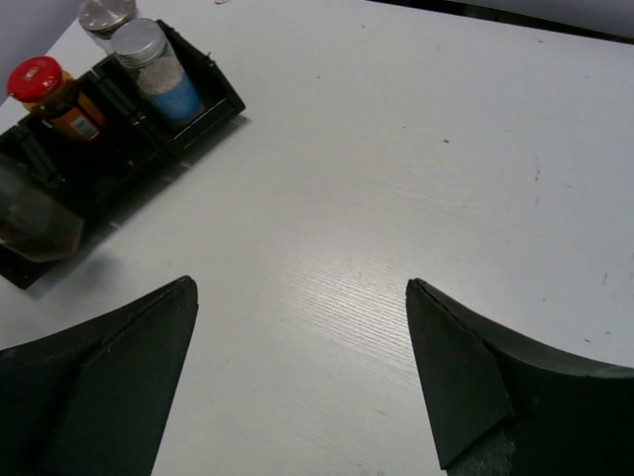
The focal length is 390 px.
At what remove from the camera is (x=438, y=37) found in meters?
0.551

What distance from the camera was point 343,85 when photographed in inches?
21.41

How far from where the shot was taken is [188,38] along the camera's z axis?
637 mm

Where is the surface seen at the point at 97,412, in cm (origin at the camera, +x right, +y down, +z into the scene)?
(-4.7, 3.6, 8.2)

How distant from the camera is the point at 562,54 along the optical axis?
0.506 meters

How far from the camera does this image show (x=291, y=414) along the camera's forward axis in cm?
38.9

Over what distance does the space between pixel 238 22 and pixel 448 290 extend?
54.0 centimetres

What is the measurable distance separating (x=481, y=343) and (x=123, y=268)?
49.0 centimetres

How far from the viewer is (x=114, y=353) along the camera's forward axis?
0.292 feet

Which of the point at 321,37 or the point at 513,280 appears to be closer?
the point at 513,280

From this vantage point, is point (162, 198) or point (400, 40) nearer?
point (162, 198)

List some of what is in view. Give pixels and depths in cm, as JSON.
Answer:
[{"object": "red-lidded jar", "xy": [40, 84], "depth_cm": 43.8}, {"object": "black tray", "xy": [207, 109], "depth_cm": 50.8}]

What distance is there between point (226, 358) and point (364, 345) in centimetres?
15.0

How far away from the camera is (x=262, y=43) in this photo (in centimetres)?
60.4

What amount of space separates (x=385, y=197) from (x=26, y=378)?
431mm

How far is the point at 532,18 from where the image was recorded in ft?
1.822

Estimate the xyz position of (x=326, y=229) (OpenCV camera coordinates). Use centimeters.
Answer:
(1.1, -1.7, 46.3)

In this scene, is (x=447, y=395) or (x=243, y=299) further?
(x=243, y=299)
